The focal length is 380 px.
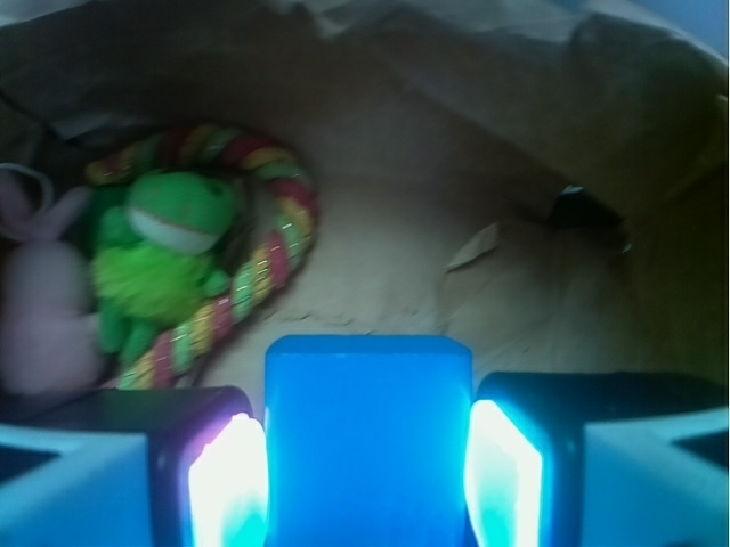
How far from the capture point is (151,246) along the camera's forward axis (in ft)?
0.461

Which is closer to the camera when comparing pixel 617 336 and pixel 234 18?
pixel 234 18

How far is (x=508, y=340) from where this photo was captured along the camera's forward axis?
0.179 meters

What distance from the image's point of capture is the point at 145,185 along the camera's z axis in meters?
0.137

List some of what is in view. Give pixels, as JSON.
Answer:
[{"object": "blue block", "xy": [367, 440]}]

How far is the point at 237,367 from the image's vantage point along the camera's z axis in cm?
17.3

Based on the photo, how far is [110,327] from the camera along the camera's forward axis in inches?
5.81

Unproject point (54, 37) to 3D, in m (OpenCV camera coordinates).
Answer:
(-0.113, -0.093, 0.130)

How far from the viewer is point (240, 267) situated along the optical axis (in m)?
0.178

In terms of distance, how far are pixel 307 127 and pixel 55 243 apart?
0.395ft

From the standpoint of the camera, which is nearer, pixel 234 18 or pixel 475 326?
pixel 234 18

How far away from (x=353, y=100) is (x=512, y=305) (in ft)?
0.398

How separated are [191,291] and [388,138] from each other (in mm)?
110

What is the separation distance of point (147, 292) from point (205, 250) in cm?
2.7

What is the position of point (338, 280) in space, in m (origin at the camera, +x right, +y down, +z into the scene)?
(-0.004, 0.002, 0.183)

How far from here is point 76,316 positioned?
0.149 meters

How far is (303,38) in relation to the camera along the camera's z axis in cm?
13.4
